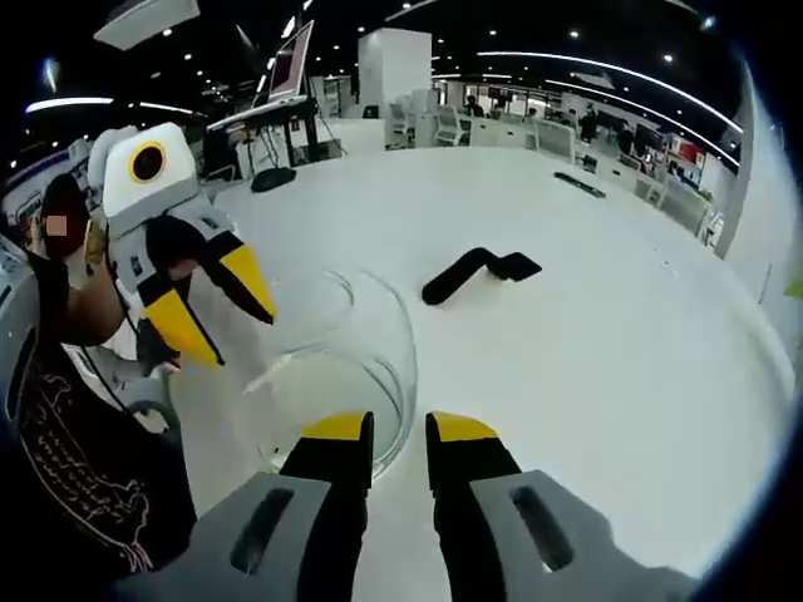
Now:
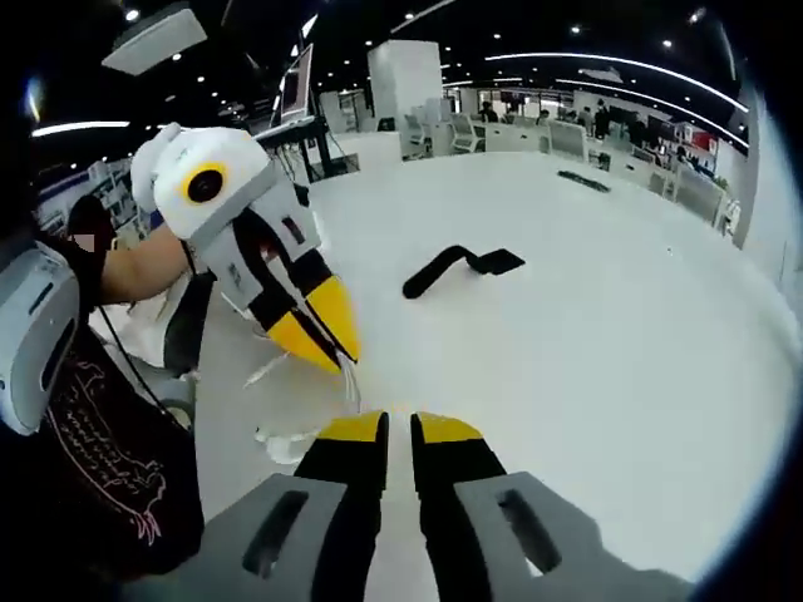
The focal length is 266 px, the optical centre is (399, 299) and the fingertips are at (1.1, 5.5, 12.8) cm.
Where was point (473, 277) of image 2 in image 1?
[492, 283]
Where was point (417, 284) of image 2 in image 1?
[438, 289]
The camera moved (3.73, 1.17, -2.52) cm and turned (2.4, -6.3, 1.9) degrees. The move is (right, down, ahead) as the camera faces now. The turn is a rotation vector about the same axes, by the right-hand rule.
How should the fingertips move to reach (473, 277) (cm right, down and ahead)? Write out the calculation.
Same point in image 1: (492, 283)
Lens distortion: small
With the camera's turn undone = (492, 283) rotated by (-2.4, 6.3, -1.9) degrees = (526, 290)
Parallax in x = 526 - 473 = 53 px
Pixels from centre = 526 - 399 = 127 px
Depth = (focal length * move right - pixels from centre * move ahead) / parallax = (266 * 3.73 - 127 * (-2.52)) / 53 = (992.18 - (-320.04)) / 53 = 1312.22 / 53 = 24.8 cm
Right of the camera ≈ 7.1 cm
Down from the camera ≈ -2.1 cm
From the fingertips = (right, down, depth) - fingertips = (7.1, -2.1, 24.8) - (1.1, 5.5, 12.8) = (6.0, -7.6, 12.0) cm
Between the fingers? no
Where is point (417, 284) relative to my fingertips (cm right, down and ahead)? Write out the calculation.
Same point in image 1: (438, 289)
Lens distortion: small
With the camera's turn undone = (438, 289) rotated by (-2.4, 6.3, -1.9) degrees = (468, 298)
Parallax in x = 468 - 417 = 51 px
Pixels from centre = 468 - 399 = 69 px
Depth = (focal length * move right - pixels from centre * move ahead) / parallax = (266 * 3.73 - 69 * (-2.52)) / 51 = (992.18 - (-173.88)) / 51 = 1166.06 / 51 = 22.9 cm
Right of the camera = (x - centre x) * depth / focal length = (417 - 399) * 22.9 / 266 = 1.5 cm
Down from the camera = (y - centre y) * depth / focal length = (284 - 299) * 22.9 / 266 = -1.3 cm
From the fingertips = (right, down, depth) - fingertips = (1.5, -1.3, 22.9) - (1.1, 5.5, 12.8) = (0.4, -6.8, 10.1) cm
Between the fingers? no
